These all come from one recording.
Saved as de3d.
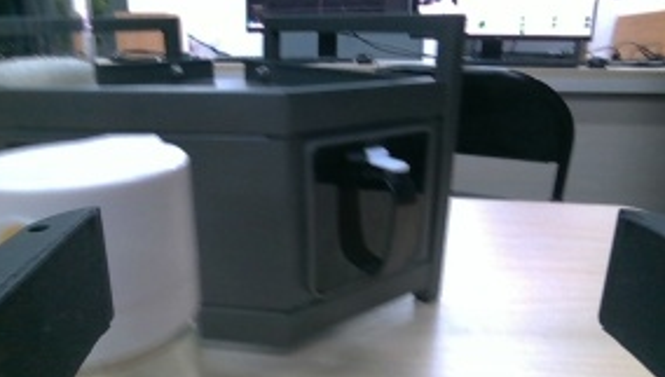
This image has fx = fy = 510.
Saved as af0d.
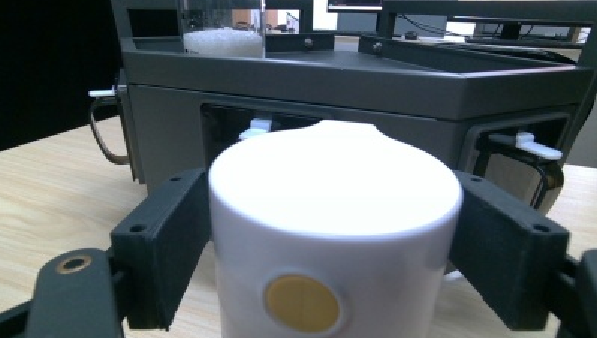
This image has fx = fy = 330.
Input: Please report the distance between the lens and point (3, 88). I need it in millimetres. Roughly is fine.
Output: 1114
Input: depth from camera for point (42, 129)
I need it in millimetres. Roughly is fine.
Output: 1253
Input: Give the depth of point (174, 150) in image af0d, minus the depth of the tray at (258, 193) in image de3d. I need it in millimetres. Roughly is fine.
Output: 54
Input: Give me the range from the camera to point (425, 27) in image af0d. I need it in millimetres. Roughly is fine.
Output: 1724
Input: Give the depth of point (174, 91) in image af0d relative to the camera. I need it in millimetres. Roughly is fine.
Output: 243
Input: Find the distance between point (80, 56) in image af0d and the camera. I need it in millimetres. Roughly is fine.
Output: 1365
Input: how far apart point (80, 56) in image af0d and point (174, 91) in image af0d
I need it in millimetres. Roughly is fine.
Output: 1465
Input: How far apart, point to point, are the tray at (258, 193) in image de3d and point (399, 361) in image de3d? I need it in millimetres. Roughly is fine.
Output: 125
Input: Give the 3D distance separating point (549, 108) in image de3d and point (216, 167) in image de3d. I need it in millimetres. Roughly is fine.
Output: 870
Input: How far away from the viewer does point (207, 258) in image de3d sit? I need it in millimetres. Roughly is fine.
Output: 227
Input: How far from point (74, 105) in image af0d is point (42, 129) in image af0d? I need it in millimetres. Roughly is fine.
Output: 168
